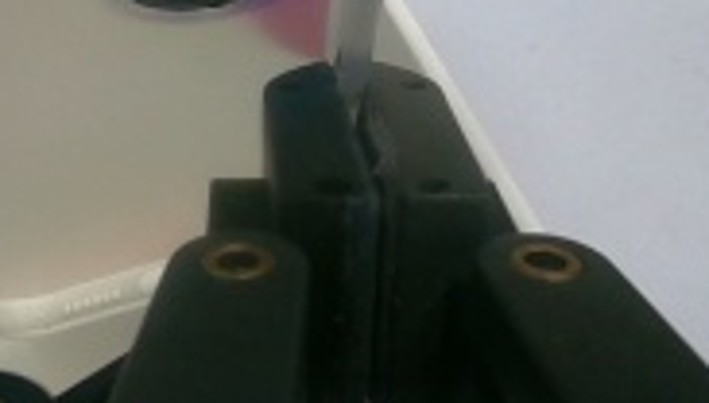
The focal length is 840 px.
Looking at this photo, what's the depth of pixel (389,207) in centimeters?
Roughly 9.0 centimeters
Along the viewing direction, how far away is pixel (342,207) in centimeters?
Roughly 8.8 centimeters
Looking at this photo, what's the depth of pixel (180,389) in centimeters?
Roughly 6.4 centimeters
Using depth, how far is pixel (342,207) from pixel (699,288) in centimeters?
Roughly 16.1 centimeters
